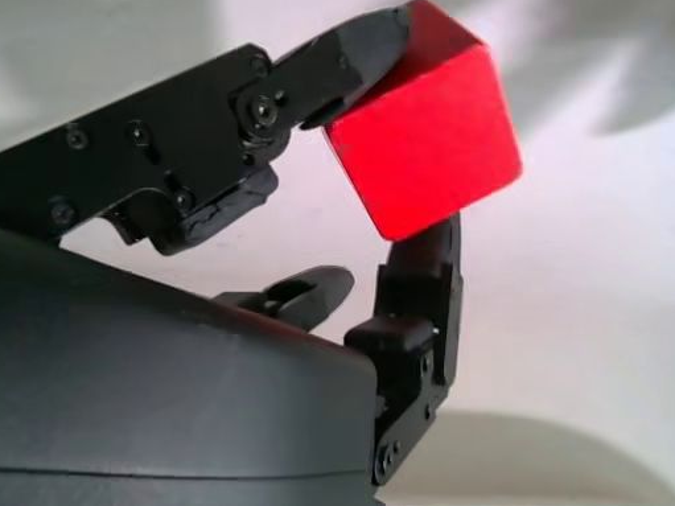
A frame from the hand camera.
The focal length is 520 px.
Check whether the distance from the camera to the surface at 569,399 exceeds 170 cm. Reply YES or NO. NO
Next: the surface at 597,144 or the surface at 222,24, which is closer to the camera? the surface at 222,24
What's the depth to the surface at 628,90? 27 cm
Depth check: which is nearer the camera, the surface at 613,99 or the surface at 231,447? the surface at 231,447
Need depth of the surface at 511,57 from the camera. 25 cm
